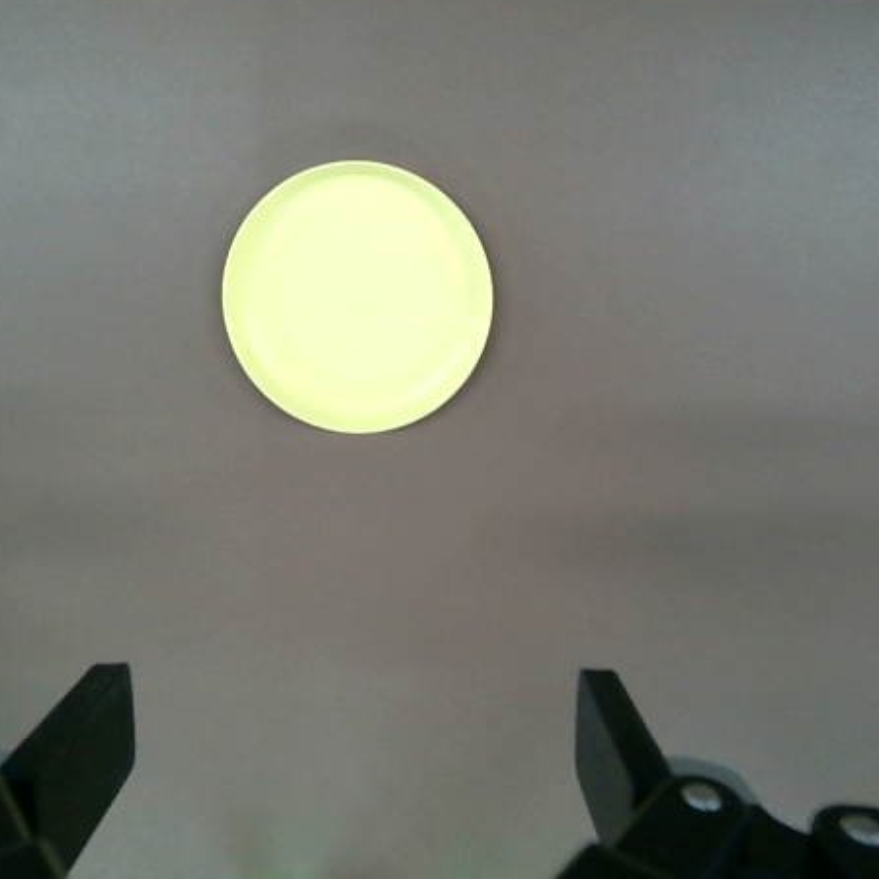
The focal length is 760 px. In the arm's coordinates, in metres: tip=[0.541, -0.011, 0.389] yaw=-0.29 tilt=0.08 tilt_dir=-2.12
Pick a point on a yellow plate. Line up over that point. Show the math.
Yellow plate: pixel (358, 297)
Spot straight below the gripper: (403, 392)
Offset right in the image ≈ -0.030 m
Offset up in the image ≈ 0.067 m
Image right, in the arm's axes = (cos(yaw), sin(yaw)) = (cos(-0.29), sin(-0.29)) = (0.958, -0.286)
Image up, in the arm's axes = (-sin(yaw), cos(yaw)) = (0.286, 0.958)
Move = offset right × image right + offset up × image up = -0.030 × (0.958, -0.286) + 0.067 × (0.286, 0.958) = (-0.010, 0.073) m
New position = tip + move = (0.541, -0.011) + (-0.010, 0.073) = (0.531, 0.062) m
Length of the move = √((-0.010)² + 0.073²) = 0.074 m
Lined up before moving (within 0.02 m)? 0.074 ≥ 0.02, so no
